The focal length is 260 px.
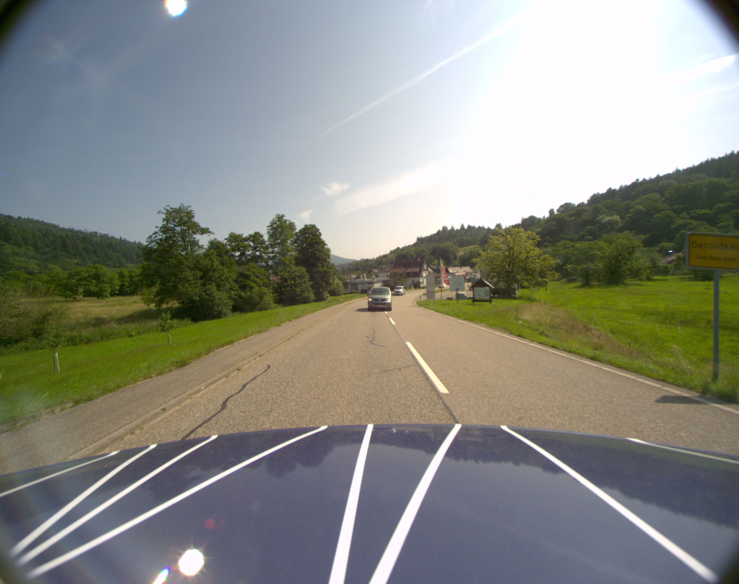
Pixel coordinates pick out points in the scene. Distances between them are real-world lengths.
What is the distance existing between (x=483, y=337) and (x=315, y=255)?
62692mm

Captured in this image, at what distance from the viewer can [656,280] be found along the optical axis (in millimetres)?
56862

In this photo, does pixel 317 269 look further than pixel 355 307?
Yes

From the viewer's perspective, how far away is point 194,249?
124 feet

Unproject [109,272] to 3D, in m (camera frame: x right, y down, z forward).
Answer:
(-75.27, -6.35, 74.75)

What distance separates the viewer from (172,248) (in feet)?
119

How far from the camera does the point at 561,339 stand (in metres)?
8.29

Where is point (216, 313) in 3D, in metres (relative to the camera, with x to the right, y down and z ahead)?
(-24.30, 2.96, 40.87)

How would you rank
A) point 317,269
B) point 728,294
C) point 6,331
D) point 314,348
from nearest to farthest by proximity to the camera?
point 314,348
point 6,331
point 728,294
point 317,269

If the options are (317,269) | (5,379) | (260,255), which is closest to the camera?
(5,379)

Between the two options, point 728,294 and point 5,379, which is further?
point 728,294

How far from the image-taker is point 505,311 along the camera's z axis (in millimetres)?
17866

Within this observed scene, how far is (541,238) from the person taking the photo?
34888 mm

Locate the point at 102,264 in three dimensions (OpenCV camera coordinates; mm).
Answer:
(-76984, -8670, 74427)

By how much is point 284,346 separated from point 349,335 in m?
2.66

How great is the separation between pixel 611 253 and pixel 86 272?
12793 centimetres

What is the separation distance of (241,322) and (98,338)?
44.7 feet

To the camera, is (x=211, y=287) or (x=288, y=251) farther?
(x=288, y=251)

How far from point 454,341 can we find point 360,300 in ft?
97.1

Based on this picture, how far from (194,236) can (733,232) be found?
118 meters

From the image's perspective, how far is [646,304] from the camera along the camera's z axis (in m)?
27.3

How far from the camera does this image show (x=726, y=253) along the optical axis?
15.0 feet

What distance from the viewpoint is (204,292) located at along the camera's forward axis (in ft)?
129
